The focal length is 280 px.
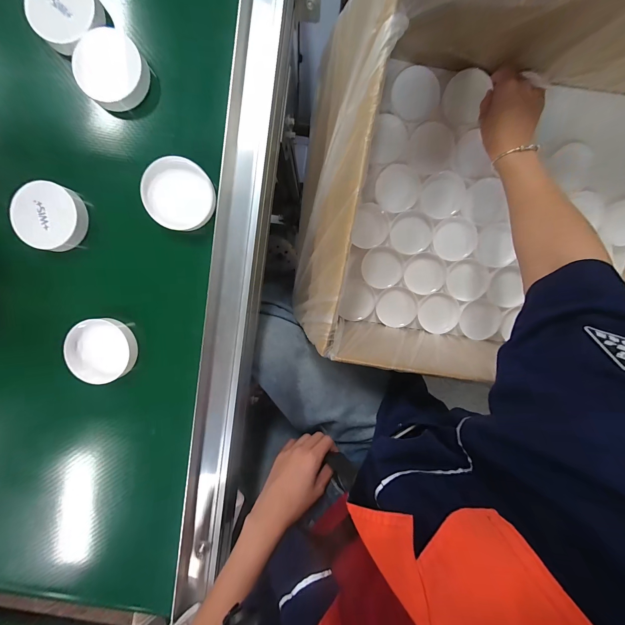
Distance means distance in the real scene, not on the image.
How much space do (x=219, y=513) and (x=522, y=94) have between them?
0.694 m

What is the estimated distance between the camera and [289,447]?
16.87 inches

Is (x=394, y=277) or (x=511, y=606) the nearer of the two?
(x=511, y=606)

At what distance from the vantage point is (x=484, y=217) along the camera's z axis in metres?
0.507

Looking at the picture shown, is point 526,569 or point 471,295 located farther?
point 471,295

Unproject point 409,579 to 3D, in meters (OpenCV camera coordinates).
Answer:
(0.060, 0.164, 0.172)

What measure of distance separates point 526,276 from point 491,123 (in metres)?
0.250

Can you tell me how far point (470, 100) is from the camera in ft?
1.474

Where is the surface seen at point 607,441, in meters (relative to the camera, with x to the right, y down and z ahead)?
(0.171, 0.075, 0.162)

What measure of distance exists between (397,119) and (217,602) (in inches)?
27.80

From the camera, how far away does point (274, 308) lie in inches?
18.12

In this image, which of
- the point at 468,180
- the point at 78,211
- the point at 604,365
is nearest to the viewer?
the point at 604,365

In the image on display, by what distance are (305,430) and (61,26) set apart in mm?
619

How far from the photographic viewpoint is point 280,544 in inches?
13.76

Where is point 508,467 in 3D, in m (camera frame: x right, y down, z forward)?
(0.141, 0.112, 0.201)

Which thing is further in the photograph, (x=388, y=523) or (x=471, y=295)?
(x=471, y=295)

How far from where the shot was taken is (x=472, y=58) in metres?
0.416

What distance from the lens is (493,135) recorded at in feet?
1.352

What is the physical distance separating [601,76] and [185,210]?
62.8 centimetres

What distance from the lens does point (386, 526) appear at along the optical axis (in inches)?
8.35

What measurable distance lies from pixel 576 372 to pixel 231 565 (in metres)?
0.410

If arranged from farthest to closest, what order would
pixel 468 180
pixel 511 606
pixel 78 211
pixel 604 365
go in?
pixel 468 180
pixel 78 211
pixel 604 365
pixel 511 606

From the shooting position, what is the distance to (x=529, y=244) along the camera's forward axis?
32.6cm
